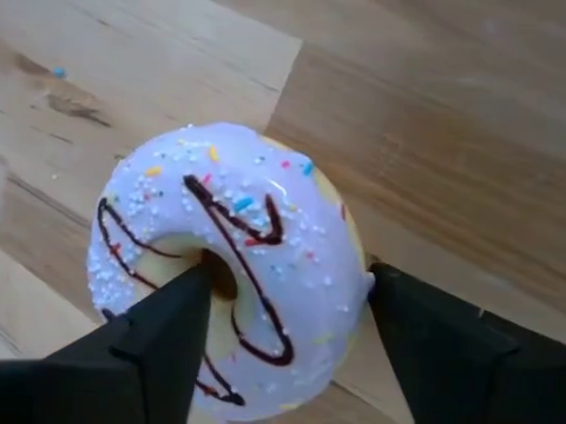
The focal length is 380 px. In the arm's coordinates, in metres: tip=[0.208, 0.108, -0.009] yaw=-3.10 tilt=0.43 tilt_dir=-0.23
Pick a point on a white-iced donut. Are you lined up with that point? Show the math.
White-iced donut: pixel (231, 265)
Spot straight below the gripper: (295, 278)
Error right in the picture: about -0.008 m
Error up in the picture: about 0.011 m
Picture right, in the arm's axes = (cos(yaw), sin(yaw)) = (cos(-3.10), sin(-3.10)) = (-0.999, -0.042)
Picture up, in the arm's axes = (-sin(yaw), cos(yaw)) = (0.042, -0.999)
Move = error right * picture right + error up * picture up = -0.008 * (-0.999, -0.042) + 0.011 * (0.042, -0.999) = (0.008, -0.011) m
New position = tip + move = (0.208, 0.108) + (0.008, -0.011) = (0.216, 0.097) m
Length of the move = sqrt(0.008^2 + (-0.011)^2) = 0.014 m
Lined up (within 0.02 m)? 0.014 < 0.02, so yes
